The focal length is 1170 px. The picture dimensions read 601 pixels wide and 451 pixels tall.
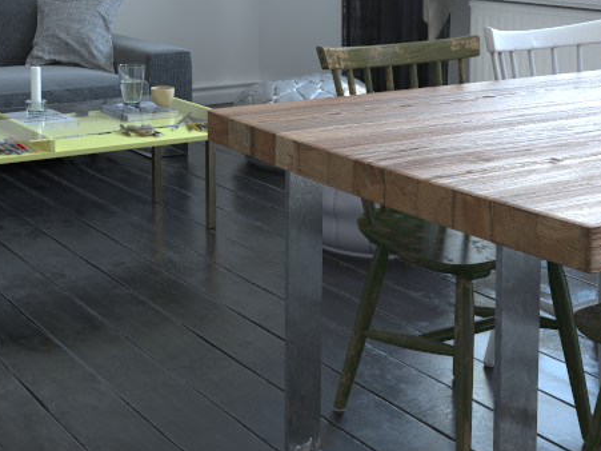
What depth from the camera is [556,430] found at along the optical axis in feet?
8.88

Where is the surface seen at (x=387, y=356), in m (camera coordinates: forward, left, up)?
(3.08, -0.21, -0.32)

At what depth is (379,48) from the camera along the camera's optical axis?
105 inches

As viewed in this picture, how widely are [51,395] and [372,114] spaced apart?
1.04 m

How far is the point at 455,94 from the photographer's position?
261cm

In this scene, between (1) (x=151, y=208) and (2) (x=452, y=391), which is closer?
(2) (x=452, y=391)

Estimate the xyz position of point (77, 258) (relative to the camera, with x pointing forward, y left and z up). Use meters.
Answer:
(3.83, 0.72, -0.11)

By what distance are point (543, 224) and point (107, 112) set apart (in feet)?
32.4

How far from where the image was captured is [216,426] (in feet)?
8.77

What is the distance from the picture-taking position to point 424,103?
250 centimetres

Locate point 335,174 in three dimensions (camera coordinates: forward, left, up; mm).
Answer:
(2032, -59, 89)

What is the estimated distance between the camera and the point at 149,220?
14.0ft

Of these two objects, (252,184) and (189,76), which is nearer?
(252,184)

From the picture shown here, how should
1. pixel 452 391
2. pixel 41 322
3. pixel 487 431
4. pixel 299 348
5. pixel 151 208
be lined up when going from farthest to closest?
pixel 151 208 > pixel 41 322 > pixel 452 391 > pixel 487 431 > pixel 299 348

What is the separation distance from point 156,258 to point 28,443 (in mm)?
1334

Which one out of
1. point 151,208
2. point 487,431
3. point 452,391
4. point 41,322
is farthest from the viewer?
point 151,208

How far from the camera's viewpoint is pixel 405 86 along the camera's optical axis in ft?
17.9

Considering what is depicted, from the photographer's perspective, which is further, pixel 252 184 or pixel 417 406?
pixel 252 184

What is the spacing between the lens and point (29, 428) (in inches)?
103

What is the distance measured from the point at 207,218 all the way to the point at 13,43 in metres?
1.86

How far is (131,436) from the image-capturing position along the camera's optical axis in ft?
8.55

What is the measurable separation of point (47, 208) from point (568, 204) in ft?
9.89

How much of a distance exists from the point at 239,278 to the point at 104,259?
469 mm
